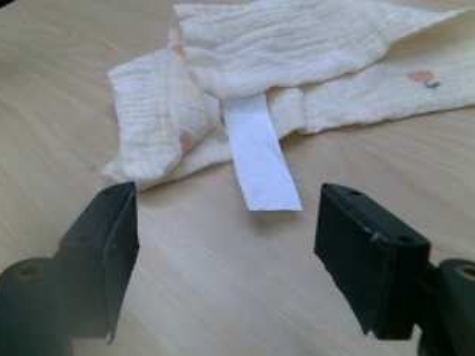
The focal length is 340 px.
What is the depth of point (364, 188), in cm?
17.9
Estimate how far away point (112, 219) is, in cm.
7.9
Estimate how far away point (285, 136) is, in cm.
21.3
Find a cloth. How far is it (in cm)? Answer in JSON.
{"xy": [351, 61], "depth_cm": 23.9}
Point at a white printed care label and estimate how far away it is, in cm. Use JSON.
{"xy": [266, 184], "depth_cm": 18.2}
